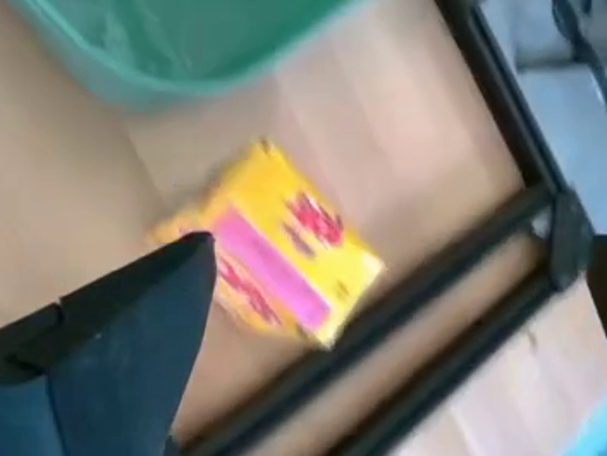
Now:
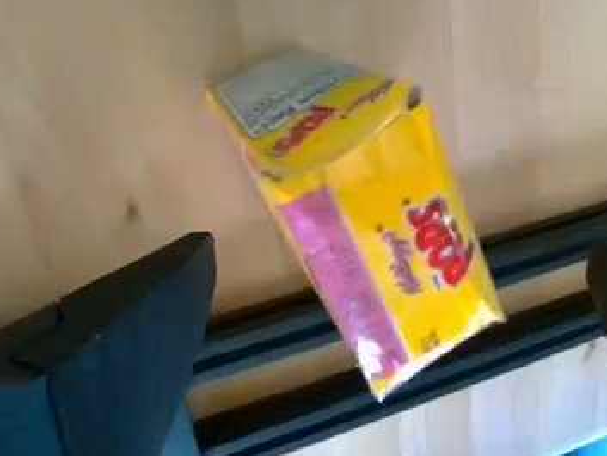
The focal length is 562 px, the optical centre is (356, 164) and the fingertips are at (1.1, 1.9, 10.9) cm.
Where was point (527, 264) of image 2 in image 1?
[439, 282]
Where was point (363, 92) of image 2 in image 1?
[237, 158]
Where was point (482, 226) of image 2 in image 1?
[392, 268]
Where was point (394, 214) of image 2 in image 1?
[279, 209]
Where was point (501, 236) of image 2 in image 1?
[411, 272]
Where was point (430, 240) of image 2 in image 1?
[307, 217]
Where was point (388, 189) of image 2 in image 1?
[269, 194]
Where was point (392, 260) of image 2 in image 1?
[290, 239]
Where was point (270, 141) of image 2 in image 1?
[191, 204]
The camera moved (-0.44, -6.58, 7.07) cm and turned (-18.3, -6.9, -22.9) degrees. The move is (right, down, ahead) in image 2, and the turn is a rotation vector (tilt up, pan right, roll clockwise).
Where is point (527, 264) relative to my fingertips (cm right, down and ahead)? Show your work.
In image 1: (439, 282)
Lens distortion: small
Without the rotation = (439, 282) rotated by (18.3, 6.9, 22.9) degrees = (488, 142)
Parallax in y = 142 - 264 = -122 px
Pixels from centre = 142 - 164 = -22 px
Depth = (focal length · move down - pixels from centre · move ahead) / parallax = (562 · (-6.58) - (-22) · 7.07) / (-122) = (-3697.96 - (-155.54)) / (-122) = -3542.42 / (-122) = 29.0 cm
Right of the camera = (x - centre x) · depth / focal length = (527 - 356) · 29.0 / 562 = 8.8 cm
Down from the camera = (y - centre y) · depth / focal length = (264 - 164) · 29.0 / 562 = 5.2 cm
From the fingertips = (right, down, depth) - fingertips = (8.8, 5.2, 29.0) - (1.1, 1.9, 10.9) = (7.7, 3.3, 18.1) cm
Would closing now pinch that exact spot? no
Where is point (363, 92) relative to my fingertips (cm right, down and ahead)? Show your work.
In image 1: (237, 158)
Lens distortion: small
Without the rotation = (237, 158) rotated by (18.3, 6.9, 22.9) degrees = (349, -58)
Parallax in y = -58 - 92 = -150 px
Pixels from centre = -58 - 164 = -222 px
Depth = (focal length · move down - pixels from centre · move ahead) / parallax = (562 · (-6.58) - (-222) · 7.07) / (-150) = (-3697.96 - (-1569.54)) / (-150) = -2128.42 / (-150) = 14.2 cm
Right of the camera = (x - centre x) · depth / focal length = (363 - 356) · 14.2 / 562 = 0.2 cm
Down from the camera = (y - centre y) · depth / focal length = (92 - 164) · 14.2 / 562 = -1.8 cm
From the fingertips = (right, down, depth) - fingertips = (0.2, -1.8, 14.2) - (1.1, 1.9, 10.9) = (-0.9, -3.7, 3.3) cm
Would closing now pinch that exact spot? no
